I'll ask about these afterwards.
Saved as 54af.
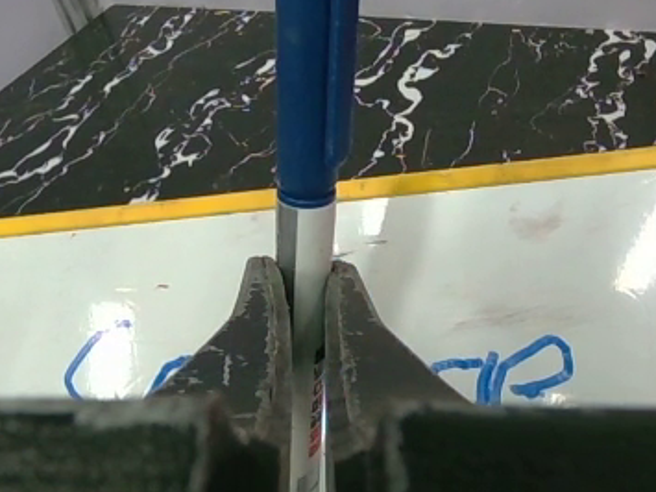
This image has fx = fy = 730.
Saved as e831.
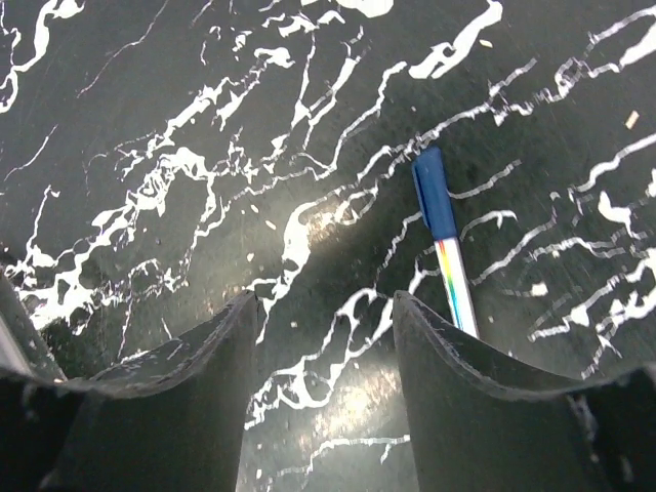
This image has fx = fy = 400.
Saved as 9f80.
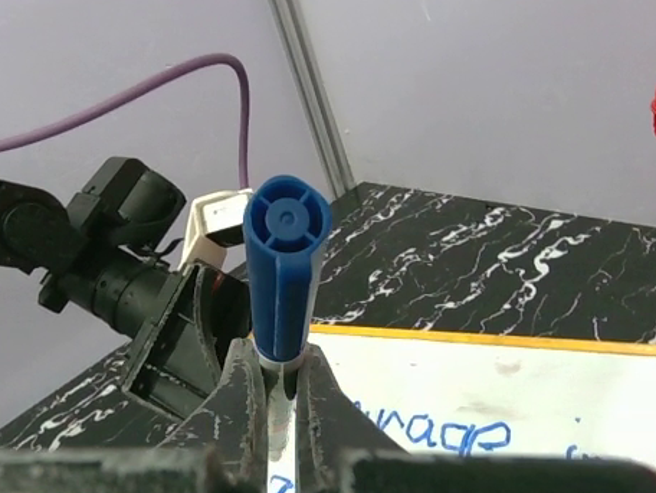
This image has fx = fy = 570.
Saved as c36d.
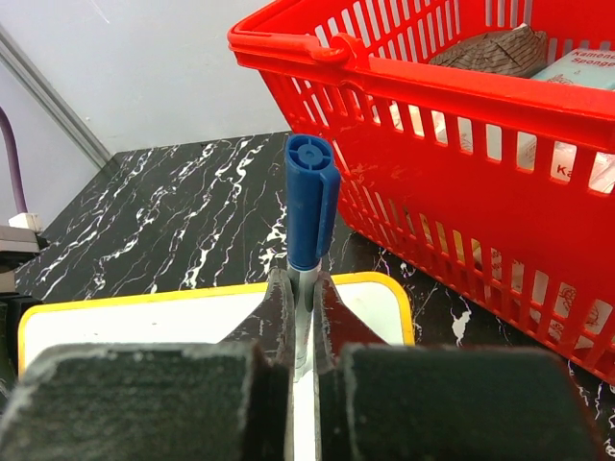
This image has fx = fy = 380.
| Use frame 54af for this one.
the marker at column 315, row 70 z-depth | 106 millimetres. |
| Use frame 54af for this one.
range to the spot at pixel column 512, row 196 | 186 millimetres. |
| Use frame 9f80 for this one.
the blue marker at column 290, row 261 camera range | 81 millimetres. |
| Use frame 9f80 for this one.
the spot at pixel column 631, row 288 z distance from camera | 534 millimetres. |
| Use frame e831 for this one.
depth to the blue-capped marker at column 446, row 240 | 194 millimetres. |
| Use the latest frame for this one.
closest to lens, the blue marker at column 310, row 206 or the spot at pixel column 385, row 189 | The blue marker at column 310, row 206. |
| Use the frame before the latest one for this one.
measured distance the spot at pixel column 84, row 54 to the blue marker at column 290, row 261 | 694 millimetres. |
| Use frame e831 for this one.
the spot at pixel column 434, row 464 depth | 91 millimetres. |
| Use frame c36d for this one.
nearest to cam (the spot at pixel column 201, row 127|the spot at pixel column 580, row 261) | The spot at pixel column 580, row 261. |
